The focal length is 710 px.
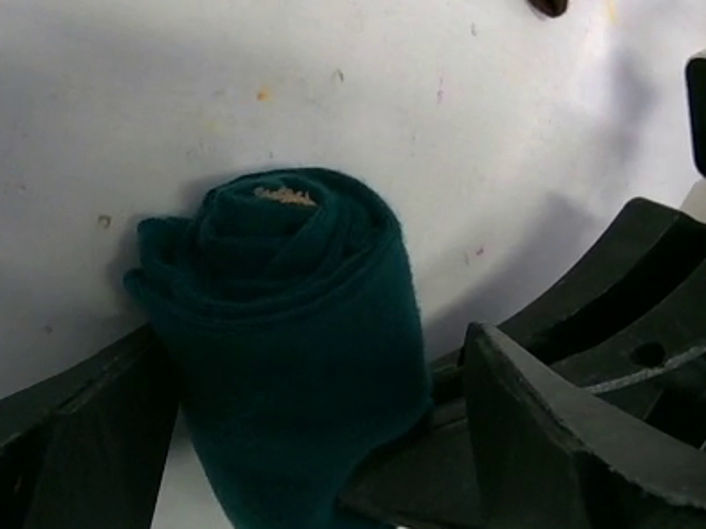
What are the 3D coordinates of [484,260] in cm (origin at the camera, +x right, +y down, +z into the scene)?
(4.2, -0.1, 22.5)

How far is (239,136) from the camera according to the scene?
151 mm

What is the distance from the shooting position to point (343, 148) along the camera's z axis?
6.78 inches

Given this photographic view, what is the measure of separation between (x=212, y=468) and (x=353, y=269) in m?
0.053

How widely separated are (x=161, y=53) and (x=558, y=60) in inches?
5.42

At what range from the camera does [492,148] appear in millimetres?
212

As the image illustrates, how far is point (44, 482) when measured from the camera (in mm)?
86

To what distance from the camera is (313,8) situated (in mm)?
155

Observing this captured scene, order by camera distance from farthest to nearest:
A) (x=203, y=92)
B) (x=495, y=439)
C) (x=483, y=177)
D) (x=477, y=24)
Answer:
(x=483, y=177), (x=477, y=24), (x=203, y=92), (x=495, y=439)

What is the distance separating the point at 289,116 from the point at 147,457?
0.257 feet

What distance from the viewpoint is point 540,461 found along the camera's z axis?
0.307 ft

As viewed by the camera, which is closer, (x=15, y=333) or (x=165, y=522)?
(x=15, y=333)

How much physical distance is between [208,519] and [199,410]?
0.048m

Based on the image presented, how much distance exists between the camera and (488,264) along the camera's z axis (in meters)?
0.227

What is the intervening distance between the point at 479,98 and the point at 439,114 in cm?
1.7

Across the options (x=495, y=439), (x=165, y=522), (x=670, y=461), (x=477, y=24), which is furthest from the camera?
(x=477, y=24)

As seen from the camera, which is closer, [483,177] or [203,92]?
[203,92]

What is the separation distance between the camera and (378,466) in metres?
0.161

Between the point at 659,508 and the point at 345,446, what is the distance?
0.100 metres

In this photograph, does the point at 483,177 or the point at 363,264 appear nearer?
the point at 363,264

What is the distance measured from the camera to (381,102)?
0.579 feet

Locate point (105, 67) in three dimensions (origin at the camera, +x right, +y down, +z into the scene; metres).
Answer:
(-0.045, -0.036, 0.128)

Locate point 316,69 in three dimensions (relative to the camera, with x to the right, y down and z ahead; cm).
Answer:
(-0.8, -4.4, 16.0)
